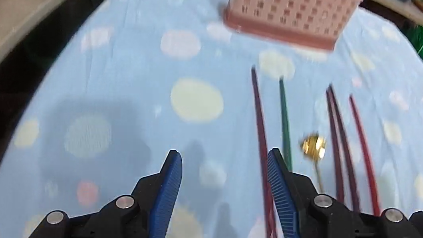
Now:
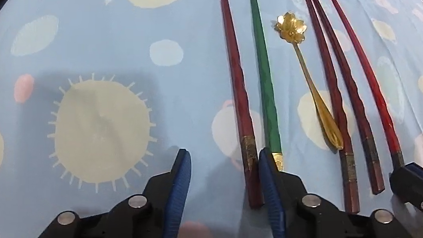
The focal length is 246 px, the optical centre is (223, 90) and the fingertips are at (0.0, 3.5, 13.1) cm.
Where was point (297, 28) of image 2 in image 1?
[319, 150]
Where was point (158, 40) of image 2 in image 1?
[204, 159]
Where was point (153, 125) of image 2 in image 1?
[205, 236]
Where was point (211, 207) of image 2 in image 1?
out of view
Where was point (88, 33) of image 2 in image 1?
[142, 146]
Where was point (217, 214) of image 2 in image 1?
out of view
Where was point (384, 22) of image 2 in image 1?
[394, 122]
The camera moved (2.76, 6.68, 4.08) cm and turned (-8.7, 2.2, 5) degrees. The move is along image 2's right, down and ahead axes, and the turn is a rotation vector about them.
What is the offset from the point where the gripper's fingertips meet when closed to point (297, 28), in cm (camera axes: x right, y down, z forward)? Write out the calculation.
Match in image 1: (319, 150)
Lens distortion: too large to triangulate
Depth by eye: about 18.9 cm
Right of the camera: about 6.0 cm
Down from the camera: about -5.0 cm
Offset = (right, down, depth) - fingertips = (6.0, -5.0, 18.9) - (0.0, 3.5, 13.1) = (6.0, -8.5, 5.8) cm
Is that point where the fingertips would close? no
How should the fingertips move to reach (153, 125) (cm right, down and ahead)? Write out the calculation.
Match in image 1: (205, 236)
Lens distortion: too large to triangulate
Depth by eye: about 13.4 cm
Right of the camera = (x - centre x) * depth / focal length = (153 - 223) * 13.4 / 246 = -3.8 cm
Down from the camera = (y - centre y) * depth / focal length = (125 - 90) * 13.4 / 246 = 1.9 cm
Offset = (right, down, depth) - fingertips = (-3.8, 1.9, 13.4) - (0.0, 3.5, 13.1) = (-3.8, -1.6, 0.3) cm
Is that point where the fingertips would close? maybe
